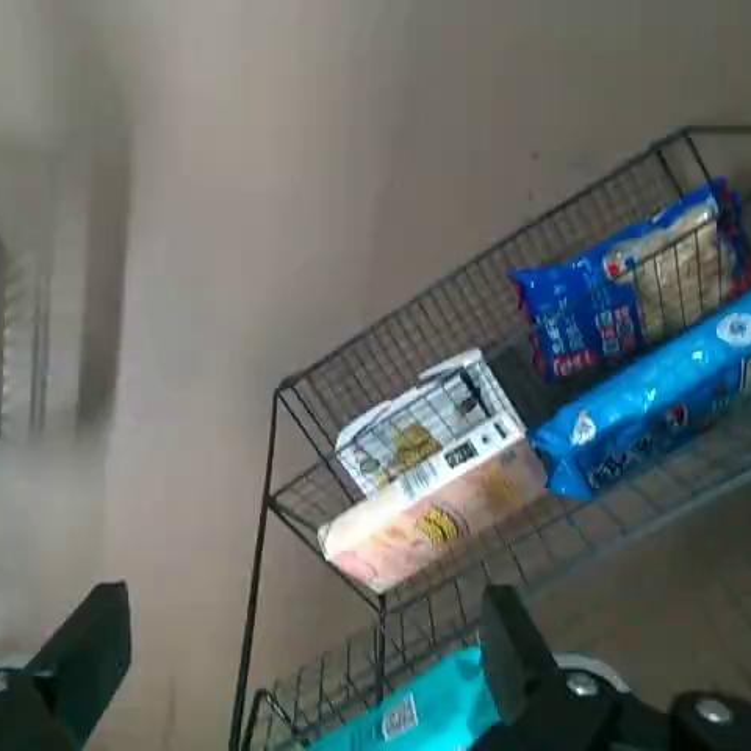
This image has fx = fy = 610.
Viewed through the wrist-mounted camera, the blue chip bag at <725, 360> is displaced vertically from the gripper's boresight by 4 cm up.
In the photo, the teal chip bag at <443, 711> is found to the right of the gripper.
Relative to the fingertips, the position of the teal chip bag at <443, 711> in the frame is lower.
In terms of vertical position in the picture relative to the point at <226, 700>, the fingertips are further up.
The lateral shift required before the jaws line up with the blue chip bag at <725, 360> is 24 cm to the right.
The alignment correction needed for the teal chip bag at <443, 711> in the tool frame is 5 cm to the right and 8 cm down.
